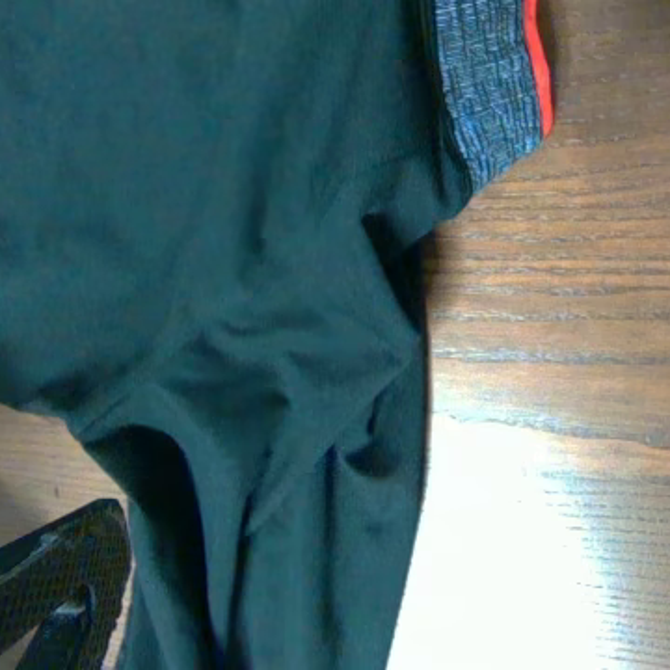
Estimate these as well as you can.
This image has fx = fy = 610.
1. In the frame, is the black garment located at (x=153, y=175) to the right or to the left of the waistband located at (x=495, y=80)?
Left
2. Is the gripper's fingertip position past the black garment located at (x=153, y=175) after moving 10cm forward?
No
